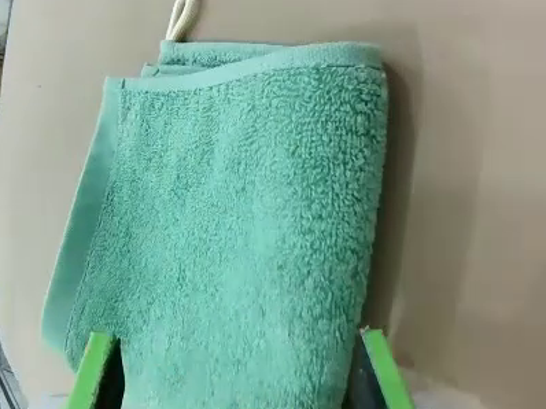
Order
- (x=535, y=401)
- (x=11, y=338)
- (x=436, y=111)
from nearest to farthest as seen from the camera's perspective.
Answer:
(x=535, y=401) < (x=436, y=111) < (x=11, y=338)

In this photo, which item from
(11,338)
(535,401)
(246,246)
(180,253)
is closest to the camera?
(535,401)

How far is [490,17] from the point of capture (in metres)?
0.13

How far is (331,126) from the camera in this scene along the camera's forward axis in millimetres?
151

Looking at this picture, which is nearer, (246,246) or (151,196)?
(246,246)

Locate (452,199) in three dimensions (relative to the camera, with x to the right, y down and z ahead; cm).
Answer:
(5.3, -0.1, 14.2)

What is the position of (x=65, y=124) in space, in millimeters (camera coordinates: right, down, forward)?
(-179, -70, 399)

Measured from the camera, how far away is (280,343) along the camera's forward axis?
0.17 metres

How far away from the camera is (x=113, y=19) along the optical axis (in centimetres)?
32.6

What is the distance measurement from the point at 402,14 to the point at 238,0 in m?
0.09

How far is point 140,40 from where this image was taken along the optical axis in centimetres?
29.2

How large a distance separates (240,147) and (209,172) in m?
0.02

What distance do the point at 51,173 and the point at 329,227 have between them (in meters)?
0.36

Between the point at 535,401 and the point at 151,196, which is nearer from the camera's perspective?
the point at 535,401

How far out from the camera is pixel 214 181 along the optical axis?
0.647ft

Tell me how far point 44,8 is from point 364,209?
1.558 ft

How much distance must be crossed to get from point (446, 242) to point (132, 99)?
17.4cm

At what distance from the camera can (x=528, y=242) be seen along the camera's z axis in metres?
0.12

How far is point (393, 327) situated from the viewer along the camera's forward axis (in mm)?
158

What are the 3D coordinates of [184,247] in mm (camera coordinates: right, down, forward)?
(-38, 19, 214)

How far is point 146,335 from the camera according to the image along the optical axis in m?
0.23

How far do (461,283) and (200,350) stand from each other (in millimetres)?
112
